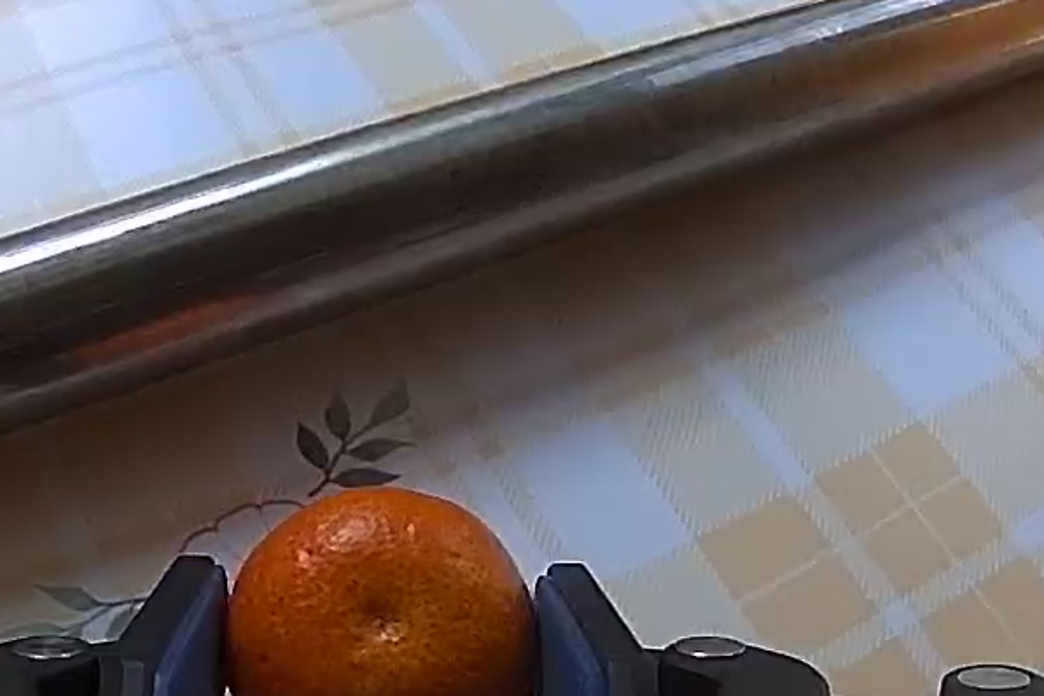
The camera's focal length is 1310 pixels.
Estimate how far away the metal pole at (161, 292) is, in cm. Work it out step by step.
Actual size ≈ 2.6 cm
Edge pixels: (130, 200), (186, 366)
Size in the image = sqrt((186 - 130)^2 + (366 - 200)^2) = 175 px
Distance = focal length * actual size / size in the image = 1310 * 2.6 / 175 = 19.5 cm
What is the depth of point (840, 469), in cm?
19.9
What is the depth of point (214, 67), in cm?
25.4
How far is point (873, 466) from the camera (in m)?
0.20
